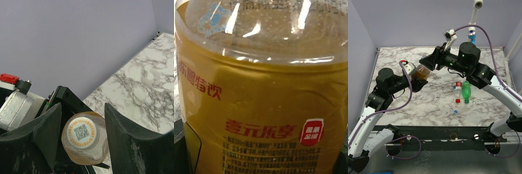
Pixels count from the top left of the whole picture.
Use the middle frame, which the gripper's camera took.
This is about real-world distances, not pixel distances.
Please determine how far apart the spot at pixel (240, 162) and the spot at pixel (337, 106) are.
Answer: about 2.9 cm
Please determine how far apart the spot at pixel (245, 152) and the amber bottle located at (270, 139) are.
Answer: about 0.7 cm
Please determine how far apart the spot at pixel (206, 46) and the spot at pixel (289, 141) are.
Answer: about 3.1 cm
